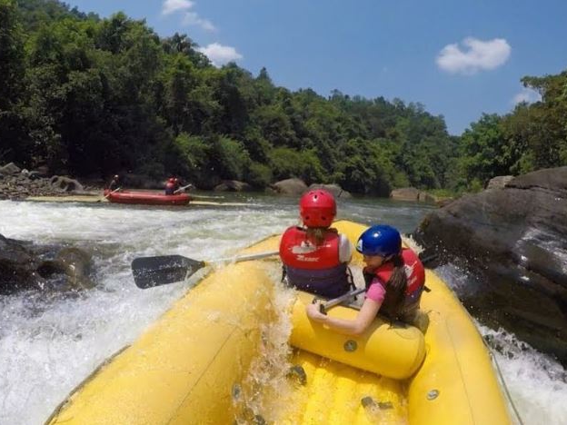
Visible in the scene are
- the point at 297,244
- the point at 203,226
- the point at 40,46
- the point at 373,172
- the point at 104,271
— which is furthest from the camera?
the point at 373,172

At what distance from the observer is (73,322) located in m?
4.77

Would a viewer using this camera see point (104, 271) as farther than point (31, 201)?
No

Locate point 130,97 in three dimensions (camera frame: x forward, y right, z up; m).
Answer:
(27.61, -7.51, 5.64)

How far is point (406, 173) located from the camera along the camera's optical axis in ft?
245

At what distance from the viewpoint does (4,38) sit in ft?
71.5

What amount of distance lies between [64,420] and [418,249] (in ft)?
20.4

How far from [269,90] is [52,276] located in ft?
201

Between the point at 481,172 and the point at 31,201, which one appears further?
the point at 481,172

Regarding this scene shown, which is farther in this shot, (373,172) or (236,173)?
(373,172)

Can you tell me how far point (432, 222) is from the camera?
311 inches

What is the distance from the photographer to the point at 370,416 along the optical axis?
9.90ft

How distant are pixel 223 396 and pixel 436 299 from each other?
80.3 inches

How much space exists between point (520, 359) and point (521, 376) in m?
0.38

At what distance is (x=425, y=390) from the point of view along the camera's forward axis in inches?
117

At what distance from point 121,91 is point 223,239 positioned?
19.2 metres

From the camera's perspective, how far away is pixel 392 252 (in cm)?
326

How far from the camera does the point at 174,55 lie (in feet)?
129

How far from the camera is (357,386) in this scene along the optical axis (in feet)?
10.6

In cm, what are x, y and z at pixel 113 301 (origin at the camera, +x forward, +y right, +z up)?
(547, -166, -86)

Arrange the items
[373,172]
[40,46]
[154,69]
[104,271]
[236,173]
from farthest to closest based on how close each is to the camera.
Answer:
[373,172]
[236,173]
[154,69]
[40,46]
[104,271]

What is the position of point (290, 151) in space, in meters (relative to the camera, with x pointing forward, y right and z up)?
(47.10, 0.57, 5.13)

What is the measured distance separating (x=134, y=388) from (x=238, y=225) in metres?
10.00
